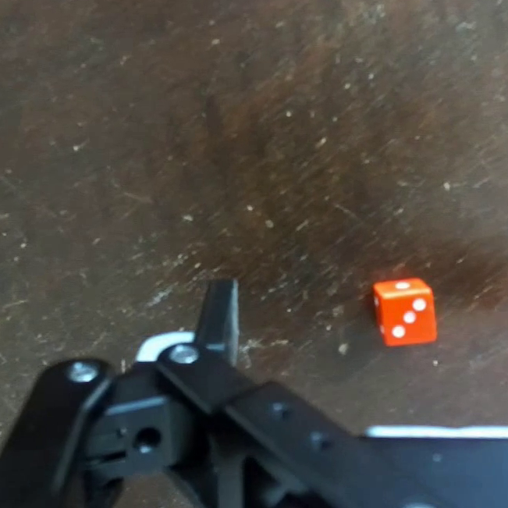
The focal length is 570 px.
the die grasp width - 1.7 centimetres
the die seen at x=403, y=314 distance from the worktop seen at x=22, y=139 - 12.5 centimetres
